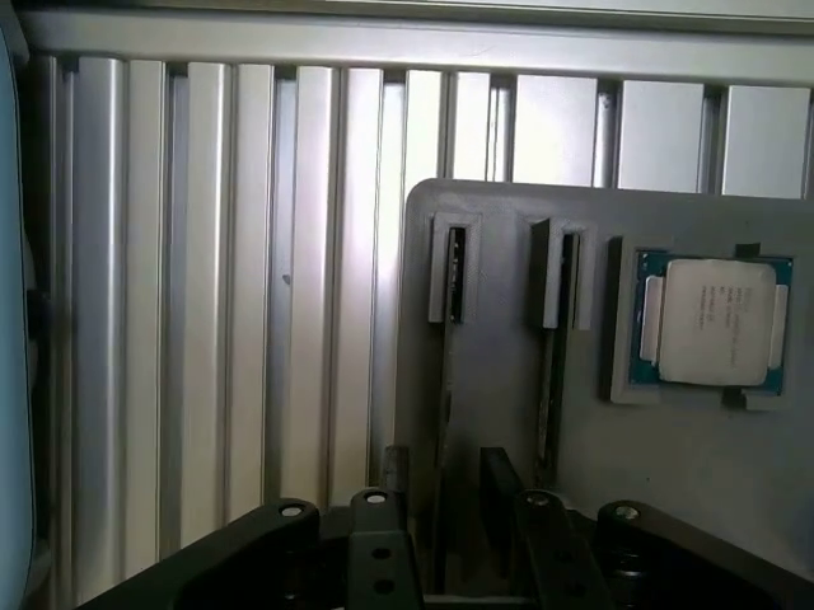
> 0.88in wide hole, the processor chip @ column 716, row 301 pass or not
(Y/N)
N
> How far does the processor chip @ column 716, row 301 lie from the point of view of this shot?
166mm
